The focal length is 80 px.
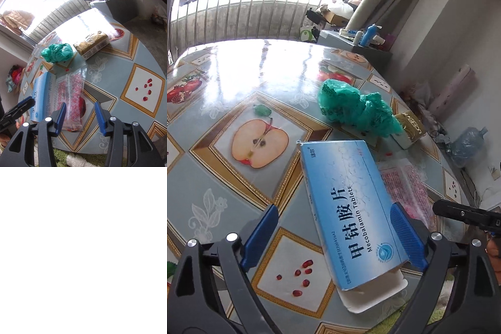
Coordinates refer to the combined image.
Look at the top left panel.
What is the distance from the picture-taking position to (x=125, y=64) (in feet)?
0.415

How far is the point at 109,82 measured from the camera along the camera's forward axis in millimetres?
132

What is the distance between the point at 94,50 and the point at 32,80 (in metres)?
0.301

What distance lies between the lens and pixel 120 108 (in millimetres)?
106

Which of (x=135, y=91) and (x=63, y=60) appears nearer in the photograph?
(x=135, y=91)

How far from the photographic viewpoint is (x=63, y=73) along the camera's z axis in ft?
0.662

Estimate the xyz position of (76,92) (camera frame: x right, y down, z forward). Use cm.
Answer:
(-1.4, 1.8, 15.3)

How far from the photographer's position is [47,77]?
186 millimetres

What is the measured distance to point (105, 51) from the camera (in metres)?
0.158

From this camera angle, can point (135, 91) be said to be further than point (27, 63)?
No

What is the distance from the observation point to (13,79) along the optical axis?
93.3cm

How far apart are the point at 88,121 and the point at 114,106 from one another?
0.161 feet

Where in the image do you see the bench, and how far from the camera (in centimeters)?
(119, 67), 13.1 centimeters

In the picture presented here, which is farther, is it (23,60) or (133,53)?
(23,60)

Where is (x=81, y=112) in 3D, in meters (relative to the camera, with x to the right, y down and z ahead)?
(-0.003, 0.052, 0.138)

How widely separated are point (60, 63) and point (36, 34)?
8.276ft

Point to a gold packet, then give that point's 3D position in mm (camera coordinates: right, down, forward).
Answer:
(92, 43), at (19, -81, 148)

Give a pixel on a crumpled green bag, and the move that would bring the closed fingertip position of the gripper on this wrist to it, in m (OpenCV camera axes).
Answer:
(57, 52), offset (-0.056, -0.112, 0.045)

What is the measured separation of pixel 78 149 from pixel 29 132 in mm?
104

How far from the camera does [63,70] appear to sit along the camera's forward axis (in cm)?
20.6

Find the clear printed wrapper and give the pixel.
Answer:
(72,95)
